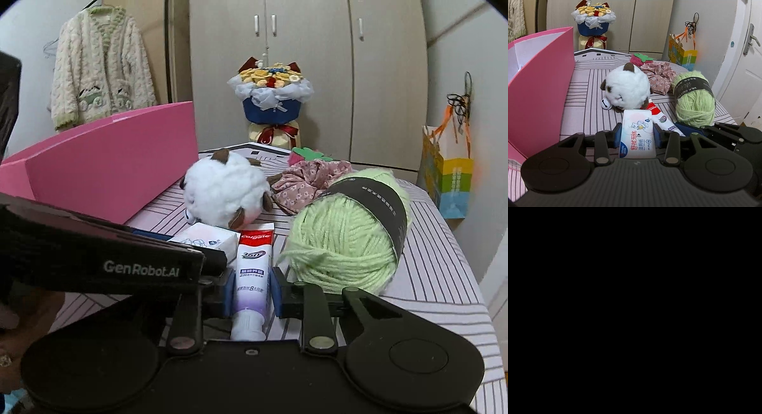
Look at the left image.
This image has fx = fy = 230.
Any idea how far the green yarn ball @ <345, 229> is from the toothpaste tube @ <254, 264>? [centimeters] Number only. 6.5
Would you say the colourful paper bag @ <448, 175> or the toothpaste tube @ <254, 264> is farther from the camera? colourful paper bag
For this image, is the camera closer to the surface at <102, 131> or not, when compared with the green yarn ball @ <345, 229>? no
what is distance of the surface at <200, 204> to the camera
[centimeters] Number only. 19.9
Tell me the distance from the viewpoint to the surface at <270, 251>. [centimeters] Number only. 17.1
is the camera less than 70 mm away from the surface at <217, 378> yes
